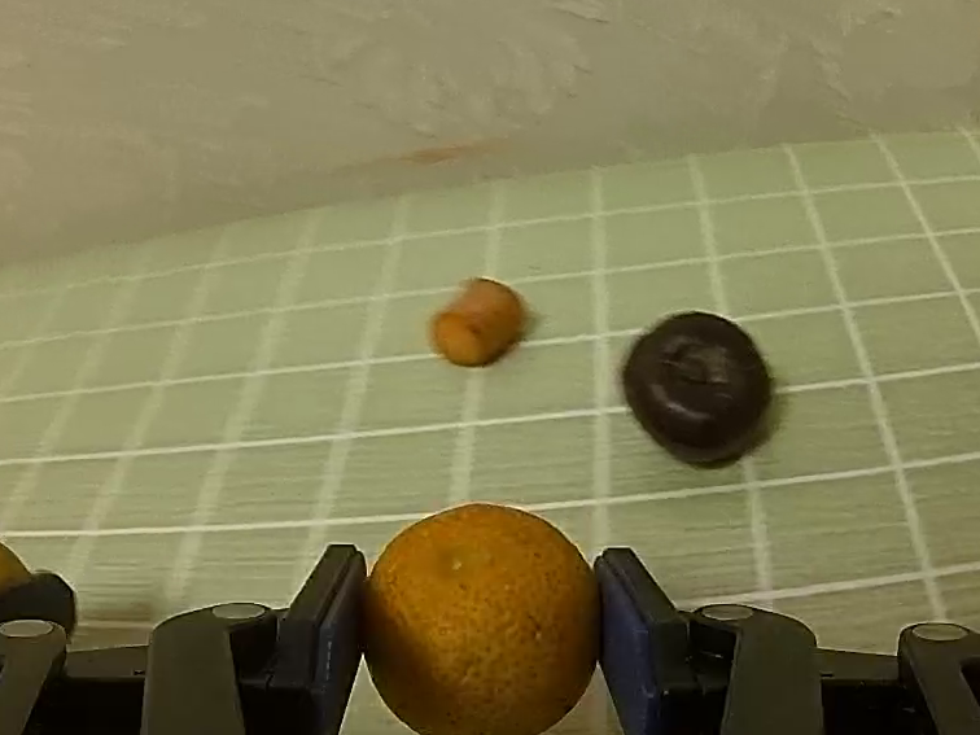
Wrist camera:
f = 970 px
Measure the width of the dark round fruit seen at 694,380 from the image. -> 1.4 in
